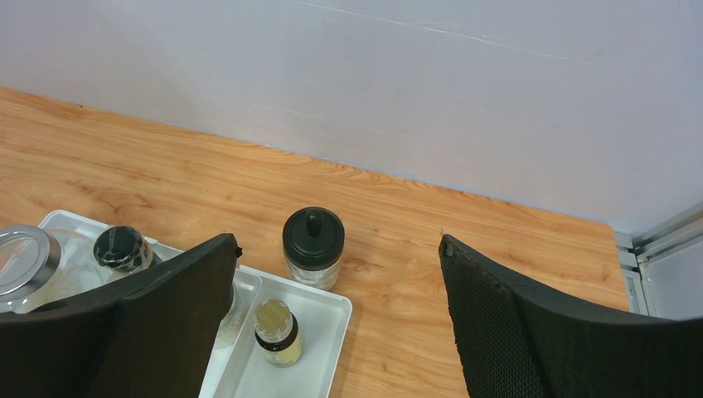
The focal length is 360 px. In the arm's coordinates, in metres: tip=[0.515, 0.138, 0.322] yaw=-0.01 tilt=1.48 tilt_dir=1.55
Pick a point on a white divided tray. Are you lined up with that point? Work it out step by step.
White divided tray: pixel (240, 375)
Where the gripper would land, going straight down: (319, 368)
Offset right in the picture ≈ -0.084 m
Offset up in the picture ≈ -0.008 m
Picture right, in the arm's axes = (cos(yaw), sin(yaw)) = (cos(-0.01), sin(-0.01)) = (1.000, -0.010)
Picture up, in the arm's axes = (-sin(yaw), cos(yaw)) = (0.010, 1.000)
Move = offset right × picture right + offset up × picture up = -0.084 × (1.000, -0.010) + (-0.008) × (0.010, 1.000) = (-0.084, -0.007) m
New position = tip + move = (0.515, 0.138) + (-0.084, -0.007) = (0.431, 0.131) m
Distance to move = √((-0.084)² + (-0.007)²) = 0.084 m
Lined up (within 0.02 m)? 0.084 ≥ 0.02, so no
